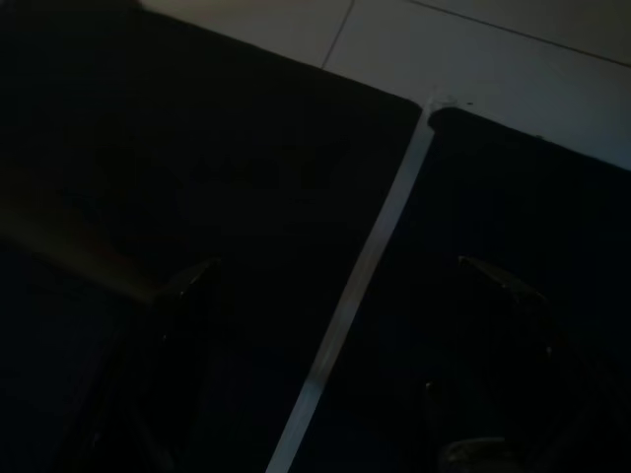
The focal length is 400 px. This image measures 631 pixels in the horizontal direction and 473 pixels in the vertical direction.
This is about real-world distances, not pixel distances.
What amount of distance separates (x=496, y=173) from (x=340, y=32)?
379 mm

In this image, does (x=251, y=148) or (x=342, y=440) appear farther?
(x=251, y=148)

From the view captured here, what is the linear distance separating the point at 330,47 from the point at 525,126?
367 millimetres

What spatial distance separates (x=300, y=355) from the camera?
62.5 cm

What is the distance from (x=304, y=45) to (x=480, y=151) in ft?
1.21

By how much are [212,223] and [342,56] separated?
379 mm

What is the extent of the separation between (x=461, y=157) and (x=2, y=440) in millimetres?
897

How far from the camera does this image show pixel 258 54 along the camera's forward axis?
73.1 cm

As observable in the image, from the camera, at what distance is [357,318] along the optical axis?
626 millimetres

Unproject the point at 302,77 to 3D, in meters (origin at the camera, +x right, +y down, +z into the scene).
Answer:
(-0.027, -0.286, 0.715)

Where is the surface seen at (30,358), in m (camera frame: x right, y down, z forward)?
(-0.495, 0.212, 0.673)

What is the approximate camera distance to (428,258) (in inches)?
24.85

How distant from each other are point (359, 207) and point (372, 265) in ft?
0.32

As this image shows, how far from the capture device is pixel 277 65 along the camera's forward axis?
72.4 centimetres

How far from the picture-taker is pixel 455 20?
27.77 inches

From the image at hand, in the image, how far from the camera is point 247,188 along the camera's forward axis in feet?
2.25

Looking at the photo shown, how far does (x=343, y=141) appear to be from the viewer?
68.3cm

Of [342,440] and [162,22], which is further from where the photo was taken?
[162,22]

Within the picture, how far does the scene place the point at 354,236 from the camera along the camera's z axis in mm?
651

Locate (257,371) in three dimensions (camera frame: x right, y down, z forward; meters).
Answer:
(-0.094, 0.217, 0.626)

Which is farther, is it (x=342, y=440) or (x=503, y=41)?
(x=503, y=41)
